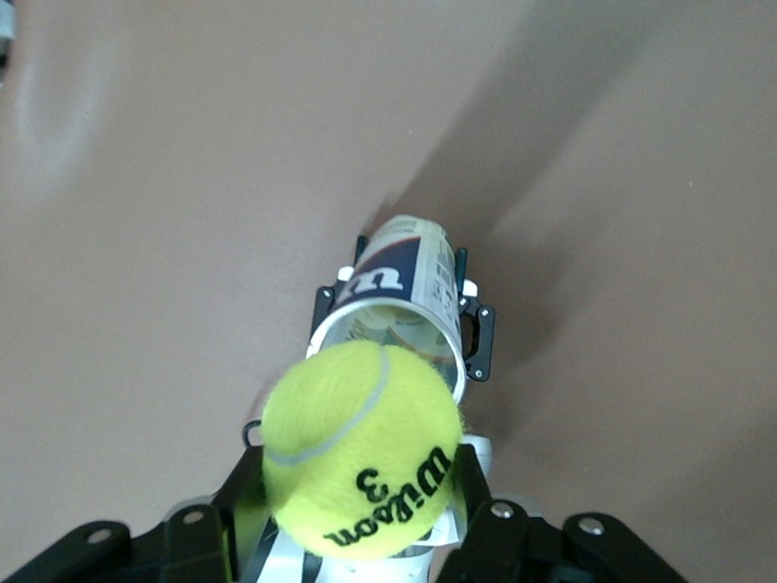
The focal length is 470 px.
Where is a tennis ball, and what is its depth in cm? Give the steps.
Pixel: (362, 422)
Edges: (362, 340), (362, 558)
Span in pixels = 558 - 340 = 218 px
Actual span ≈ 6.3 cm
Distance = focal length · actual span / span in pixels = 470 · 6.3 / 218 = 13.6 cm
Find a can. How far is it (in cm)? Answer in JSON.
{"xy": [397, 300], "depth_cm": 21.5}
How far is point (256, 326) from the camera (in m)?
0.467
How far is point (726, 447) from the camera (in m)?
0.460
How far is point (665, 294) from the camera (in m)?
0.400
